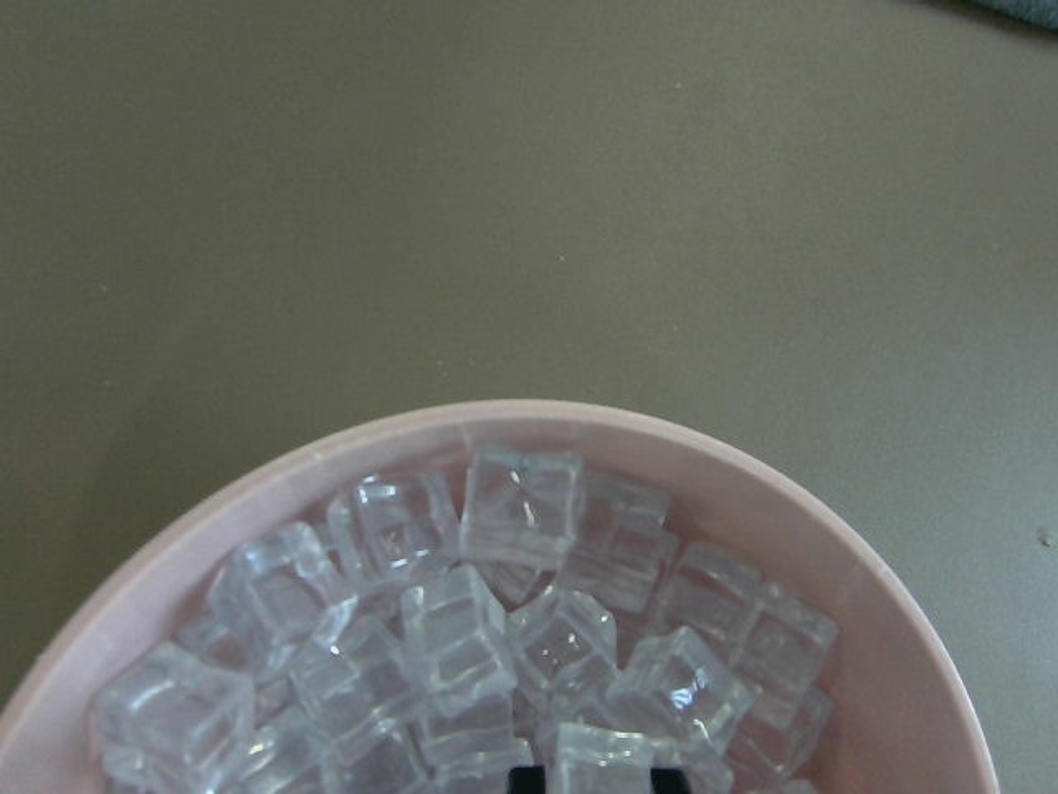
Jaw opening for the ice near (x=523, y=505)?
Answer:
Around 1.0 in
